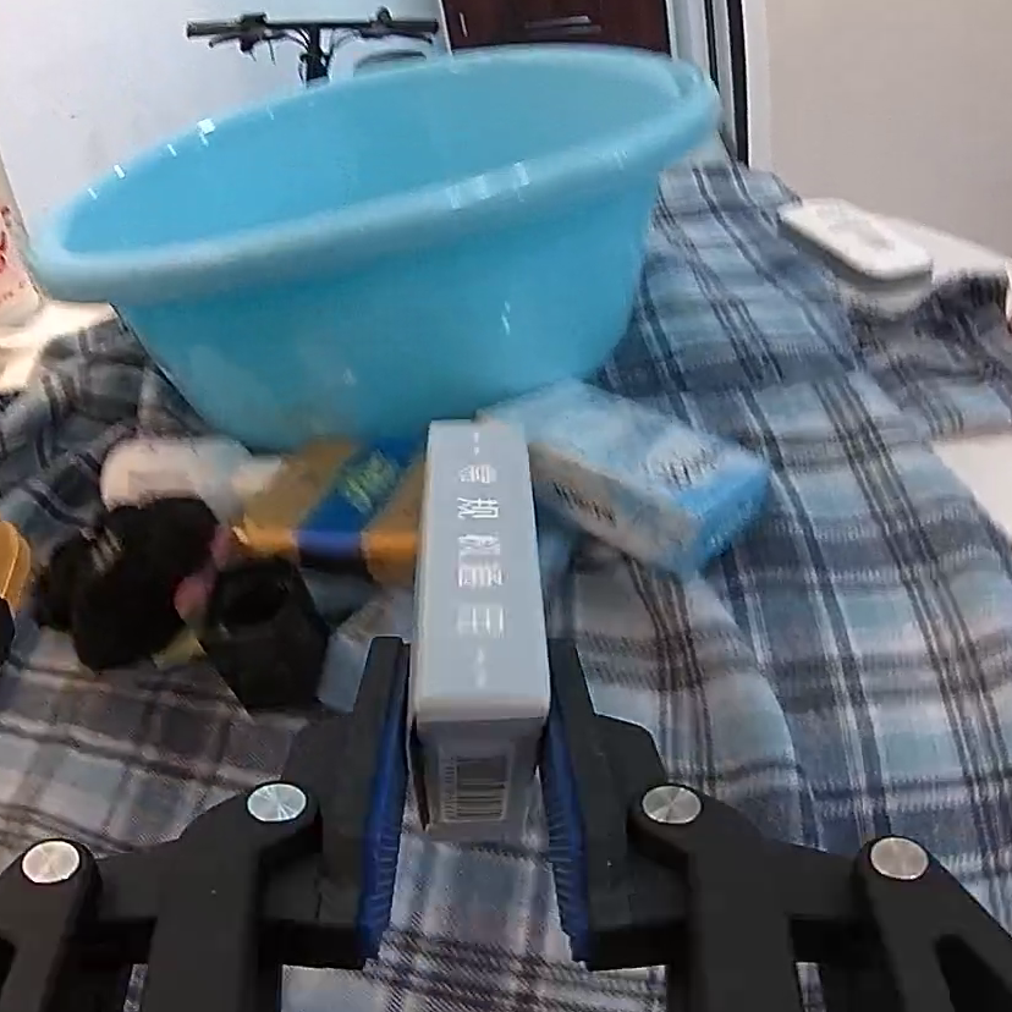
Query: How much jaw opening does the grey box at x=480, y=686 require?
Result: Around 1.9 centimeters
Query: What distance separates the blue plastic basin at x=399, y=249 from the camera?
Result: Around 18.8 centimeters
Query: Which has the larger distance to the camera, the plaid cloth at x=874, y=669 or the grey box at x=480, y=686?
Result: The plaid cloth
